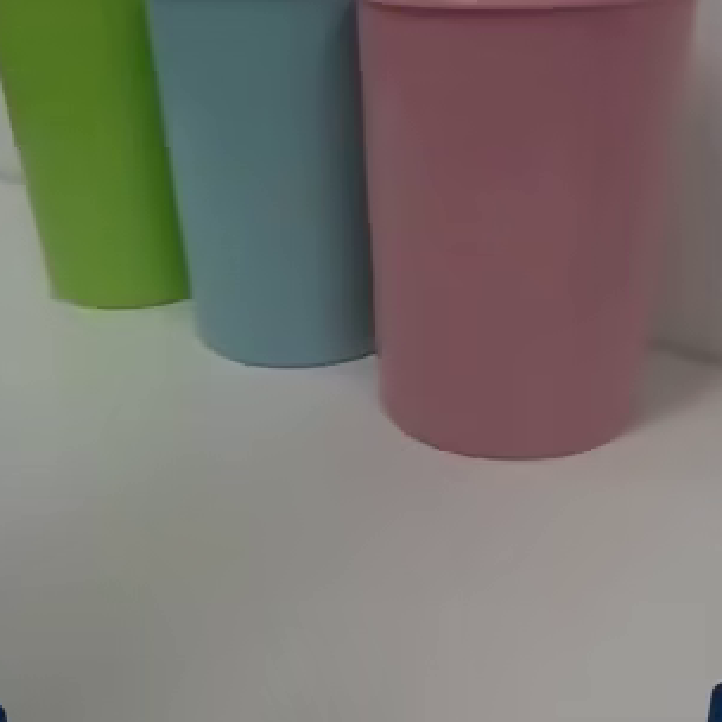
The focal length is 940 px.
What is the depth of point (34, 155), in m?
0.644
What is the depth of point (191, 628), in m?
0.395
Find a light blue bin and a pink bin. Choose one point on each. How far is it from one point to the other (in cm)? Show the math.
Light blue bin: pixel (257, 89), depth ≈ 50.2 cm
Pink bin: pixel (518, 162), depth ≈ 41.2 cm
Gap across the image ≈ 14.2 cm
Depth gap = 50.2 - 41.2 = 9.0 cm
Straight-line distance = √(gap across the image² + depth gap²) = √(14.2² + 9.0²) = 16.8 cm
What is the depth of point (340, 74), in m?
0.502
